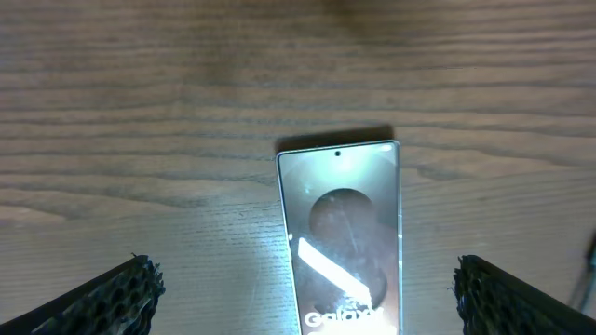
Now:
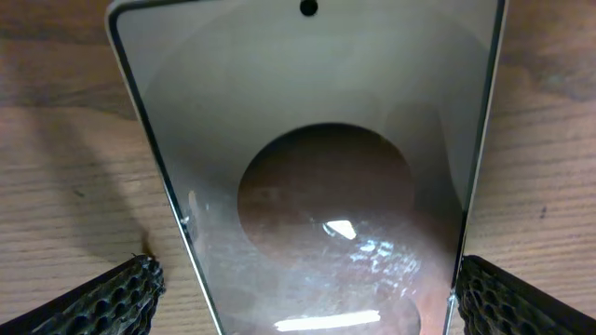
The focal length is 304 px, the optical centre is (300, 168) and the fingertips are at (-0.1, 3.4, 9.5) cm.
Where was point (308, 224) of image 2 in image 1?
[335, 228]
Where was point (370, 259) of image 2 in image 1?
[361, 246]
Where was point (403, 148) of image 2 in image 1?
[372, 198]
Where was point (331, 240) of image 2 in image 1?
[344, 236]
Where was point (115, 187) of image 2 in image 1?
[256, 212]
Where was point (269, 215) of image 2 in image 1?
[320, 224]
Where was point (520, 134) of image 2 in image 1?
[419, 193]
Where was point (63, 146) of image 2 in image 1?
[241, 195]
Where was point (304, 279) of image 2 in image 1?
[333, 254]
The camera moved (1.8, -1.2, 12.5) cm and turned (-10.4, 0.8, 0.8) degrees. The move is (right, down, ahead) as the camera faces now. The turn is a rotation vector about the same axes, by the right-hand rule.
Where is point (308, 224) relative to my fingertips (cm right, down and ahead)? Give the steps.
Same point in image 1: (335, 228)
Lens distortion: small
Corrected for the turn = (335, 228) rotated by (10.4, -0.8, -0.8) degrees = (331, 172)
Disparity in y = 172 − 224 = -52 px
Pixels from centre = 172 − 168 = 4 px
Depth = (focal length × move down − pixels from centre × move ahead) / disparity = (304 × (-1.2) − 4 × 12.5) / (-52) = (-364.8 − 50) / (-52) = -414.8 / (-52) = 8.0 cm
Right of the camera = (x − centre x) × depth / focal length = (308 − 300) × 8.0 / 304 = 0.2 cm
Down from the camera = (y − centre y) × depth / focal length = (224 − 168) × 8.0 / 304 = 1.5 cm
Offset = (right, down, depth) − fingertips = (0.2, 1.5, 8.0) − (-0.1, 3.4, 9.5) = (0.3, -1.9, -1.5) cm
Is that point where the fingertips would close? no
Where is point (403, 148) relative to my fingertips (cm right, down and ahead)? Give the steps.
Same point in image 1: (372, 198)
Lens distortion: small
Corrected for the turn = (372, 198) rotated by (10.4, -0.8, -0.8) degrees = (367, 142)
Disparity in x = 367 − 403 = -36 px
Pixels from centre = 367 − 300 = 67 px
Depth = (focal length × move right − pixels from centre × move ahead) / disparity = (304 × 1.8 − 67 × 12.5) / (-36) = (547.2 − 837.5) / (-36) = -290.3 / (-36) = 8.1 cm
Right of the camera = (x − centre x) × depth / focal length = (403 − 300) × 8.1 / 304 = 2.7 cm
Down from the camera = (y − centre y) × depth / focal length = (148 − 168) × 8.1 / 304 = -0.5 cm
Offset = (right, down, depth) − fingertips = (2.7, -0.5, 8.1) − (-0.1, 3.4, 9.5) = (2.8, -3.9, -1.4) cm
Is that point where the fingertips would close? no
